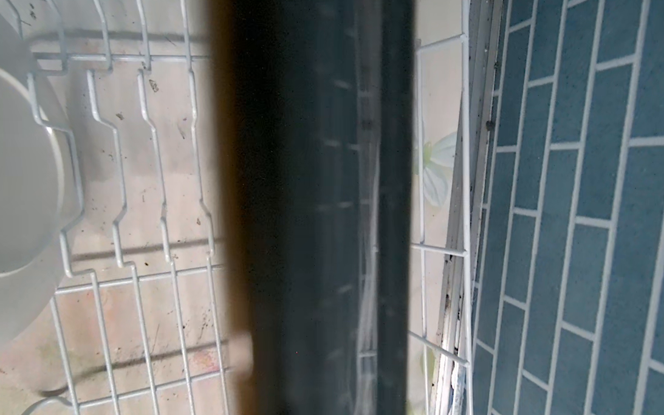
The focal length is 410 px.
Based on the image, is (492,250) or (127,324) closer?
(127,324)

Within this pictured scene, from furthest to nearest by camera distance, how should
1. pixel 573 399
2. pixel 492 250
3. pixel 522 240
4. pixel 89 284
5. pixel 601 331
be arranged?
pixel 492 250 > pixel 522 240 > pixel 573 399 > pixel 601 331 > pixel 89 284

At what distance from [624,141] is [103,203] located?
1.360ft

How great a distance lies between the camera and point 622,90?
1.075 ft

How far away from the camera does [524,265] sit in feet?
1.370

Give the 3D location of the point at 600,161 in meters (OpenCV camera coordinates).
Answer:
(0.235, -0.037, 0.342)

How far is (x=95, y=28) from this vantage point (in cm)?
31.3

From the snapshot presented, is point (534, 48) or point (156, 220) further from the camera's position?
point (534, 48)

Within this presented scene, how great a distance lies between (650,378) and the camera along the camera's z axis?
0.946 ft

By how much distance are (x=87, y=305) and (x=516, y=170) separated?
16.53 inches

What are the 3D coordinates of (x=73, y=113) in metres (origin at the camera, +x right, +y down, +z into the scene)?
(-0.183, -0.062, 0.313)

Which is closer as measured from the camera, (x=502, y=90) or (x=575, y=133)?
(x=575, y=133)

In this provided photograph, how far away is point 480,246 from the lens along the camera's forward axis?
1.600 ft

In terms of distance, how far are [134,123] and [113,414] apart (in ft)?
0.714

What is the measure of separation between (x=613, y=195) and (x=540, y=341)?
0.151m

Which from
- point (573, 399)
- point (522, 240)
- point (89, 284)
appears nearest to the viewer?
point (89, 284)

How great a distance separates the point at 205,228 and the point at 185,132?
7.3 cm

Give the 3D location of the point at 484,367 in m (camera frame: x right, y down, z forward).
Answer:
(0.183, 0.178, 0.468)

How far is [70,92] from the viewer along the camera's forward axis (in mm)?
311

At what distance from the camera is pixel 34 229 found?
24.2 cm

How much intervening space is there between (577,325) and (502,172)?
17.6cm

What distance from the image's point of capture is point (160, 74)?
1.075 feet

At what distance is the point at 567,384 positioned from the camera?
1.176 feet
